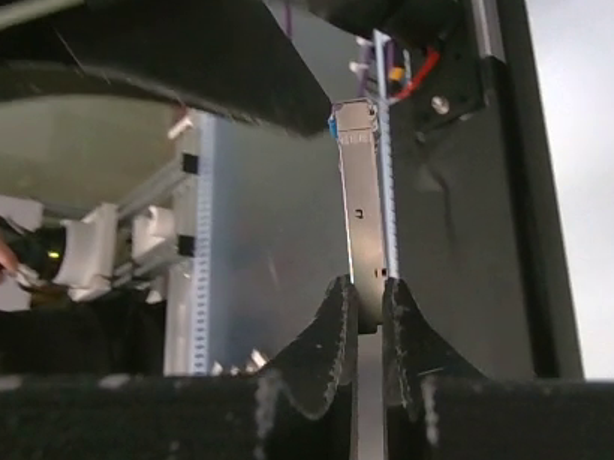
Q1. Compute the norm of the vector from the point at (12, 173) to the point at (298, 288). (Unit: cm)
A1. 183.0 cm

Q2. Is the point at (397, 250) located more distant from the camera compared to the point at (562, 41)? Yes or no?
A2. Yes

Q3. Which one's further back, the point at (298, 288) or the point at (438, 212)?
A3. The point at (298, 288)

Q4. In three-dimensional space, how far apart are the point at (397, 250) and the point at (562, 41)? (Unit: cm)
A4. 21.0 cm

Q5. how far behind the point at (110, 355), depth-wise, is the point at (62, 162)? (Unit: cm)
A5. 108.7 cm

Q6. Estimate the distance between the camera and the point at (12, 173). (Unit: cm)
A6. 212.5 cm

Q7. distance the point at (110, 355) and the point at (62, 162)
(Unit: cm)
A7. 128.5 cm

